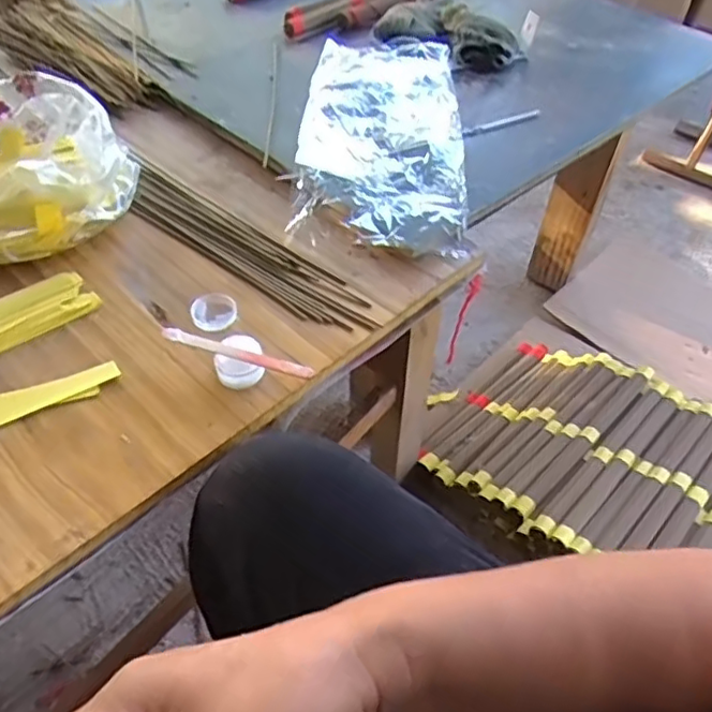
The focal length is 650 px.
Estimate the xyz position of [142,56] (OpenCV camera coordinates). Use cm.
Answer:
(-27.1, -38.0, 82.2)

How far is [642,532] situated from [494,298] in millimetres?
547

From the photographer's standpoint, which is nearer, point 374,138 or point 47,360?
point 47,360

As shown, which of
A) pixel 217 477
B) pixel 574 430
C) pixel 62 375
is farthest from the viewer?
pixel 574 430

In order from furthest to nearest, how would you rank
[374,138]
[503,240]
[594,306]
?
[503,240], [594,306], [374,138]

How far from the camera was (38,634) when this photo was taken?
0.784 m

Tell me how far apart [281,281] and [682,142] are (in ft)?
4.787

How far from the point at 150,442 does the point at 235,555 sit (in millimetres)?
114

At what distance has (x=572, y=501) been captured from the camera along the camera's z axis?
0.788m

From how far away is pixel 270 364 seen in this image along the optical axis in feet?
1.587

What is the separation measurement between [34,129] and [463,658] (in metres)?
0.700

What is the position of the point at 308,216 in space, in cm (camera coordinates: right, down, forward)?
(-4.5, -13.3, 61.6)

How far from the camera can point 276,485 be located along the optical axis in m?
0.415

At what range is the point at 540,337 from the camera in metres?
1.093

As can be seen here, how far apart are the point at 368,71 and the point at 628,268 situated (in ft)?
2.225

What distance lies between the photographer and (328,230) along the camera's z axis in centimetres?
61.8

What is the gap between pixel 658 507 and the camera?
0.760 meters

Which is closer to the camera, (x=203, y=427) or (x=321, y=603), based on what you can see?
(x=321, y=603)

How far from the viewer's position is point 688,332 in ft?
3.665

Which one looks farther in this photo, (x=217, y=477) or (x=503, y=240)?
(x=503, y=240)

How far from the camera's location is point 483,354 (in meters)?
1.114

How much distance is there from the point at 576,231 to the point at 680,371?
292 mm

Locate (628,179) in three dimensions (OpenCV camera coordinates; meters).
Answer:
(0.626, -0.405, 1.488)
